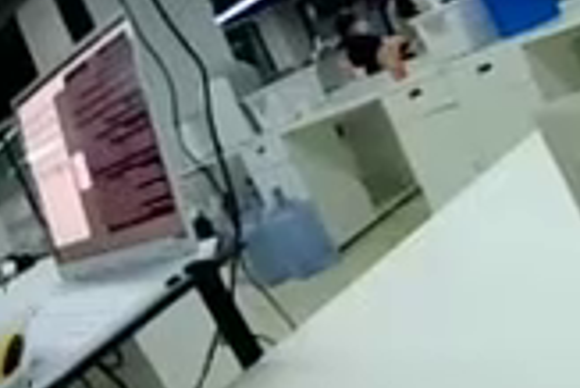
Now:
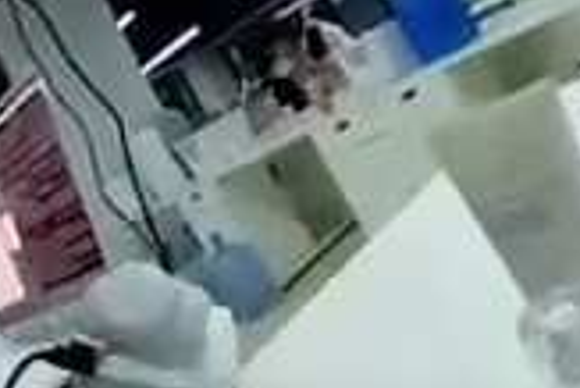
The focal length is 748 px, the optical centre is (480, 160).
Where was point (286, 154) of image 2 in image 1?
[355, 116]
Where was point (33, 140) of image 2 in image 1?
[113, 82]
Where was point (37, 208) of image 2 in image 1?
[111, 149]
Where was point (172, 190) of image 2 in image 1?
[238, 142]
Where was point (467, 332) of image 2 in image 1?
[535, 311]
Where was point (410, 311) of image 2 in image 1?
[478, 285]
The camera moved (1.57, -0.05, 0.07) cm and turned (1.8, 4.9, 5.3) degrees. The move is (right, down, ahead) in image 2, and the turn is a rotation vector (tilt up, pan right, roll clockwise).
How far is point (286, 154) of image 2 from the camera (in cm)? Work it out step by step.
Same point in image 1: (355, 116)
Lens distortion: small
Without the rotation = (355, 116) rotated by (-1.8, -4.9, -5.3) degrees = (286, 154)
Disparity in x = 286 − 286 = 0 px, too small to triangulate
Depth by eye ≈ 411.2 cm
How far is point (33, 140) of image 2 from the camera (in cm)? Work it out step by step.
Same point in image 1: (113, 82)
Lens distortion: too large to triangulate
Depth by eye ≈ 64.4 cm
